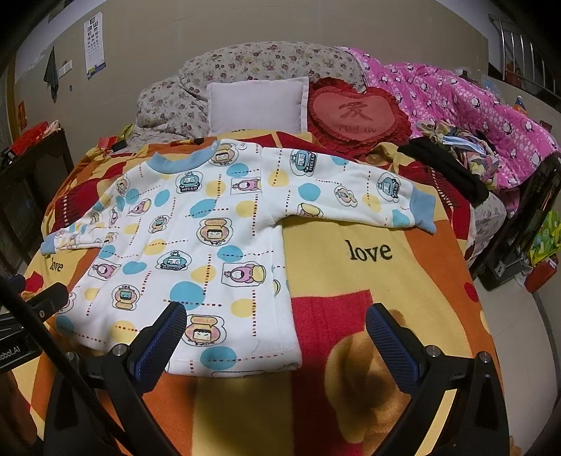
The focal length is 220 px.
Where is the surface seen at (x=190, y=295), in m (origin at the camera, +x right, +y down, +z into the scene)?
(-0.083, 0.052, 0.193)

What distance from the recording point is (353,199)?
247 millimetres

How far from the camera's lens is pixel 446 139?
494mm

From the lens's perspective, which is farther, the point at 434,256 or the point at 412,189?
the point at 412,189

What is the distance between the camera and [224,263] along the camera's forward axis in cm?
22.5

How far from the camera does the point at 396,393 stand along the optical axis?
12.7 cm

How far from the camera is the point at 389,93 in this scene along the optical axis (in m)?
0.673

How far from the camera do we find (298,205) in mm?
238

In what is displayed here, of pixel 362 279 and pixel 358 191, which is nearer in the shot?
pixel 362 279

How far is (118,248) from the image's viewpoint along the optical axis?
8.87 inches

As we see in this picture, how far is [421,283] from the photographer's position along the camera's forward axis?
0.184 meters

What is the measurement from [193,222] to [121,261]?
0.109 metres

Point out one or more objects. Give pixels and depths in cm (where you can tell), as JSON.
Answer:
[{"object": "small white long-sleeved shirt", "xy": [196, 239], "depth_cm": 23.8}, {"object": "pink quilt", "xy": [473, 98]}, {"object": "red heart cushion", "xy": [358, 116], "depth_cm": 64.6}]

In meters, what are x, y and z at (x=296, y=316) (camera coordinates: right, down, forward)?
(0.018, 0.069, 0.191)

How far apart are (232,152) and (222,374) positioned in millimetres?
260

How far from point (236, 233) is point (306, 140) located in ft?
1.189

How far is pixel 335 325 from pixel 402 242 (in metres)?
0.141
